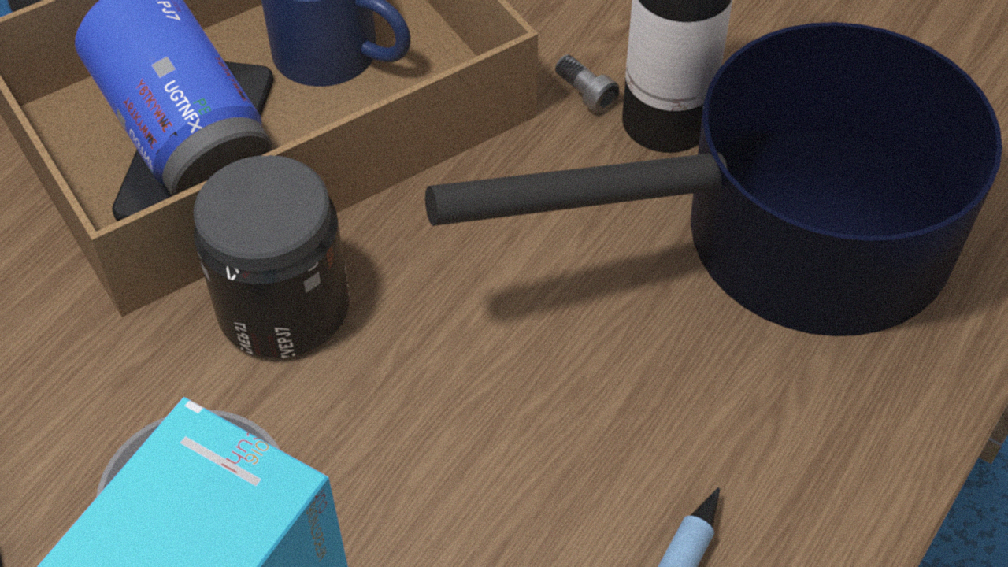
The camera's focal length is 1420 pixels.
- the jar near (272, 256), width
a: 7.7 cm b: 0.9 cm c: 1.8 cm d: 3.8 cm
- a
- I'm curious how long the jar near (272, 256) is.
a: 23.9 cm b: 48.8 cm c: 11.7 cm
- c
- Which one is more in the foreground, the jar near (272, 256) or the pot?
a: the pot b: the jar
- b
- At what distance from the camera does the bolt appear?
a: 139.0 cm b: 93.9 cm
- b
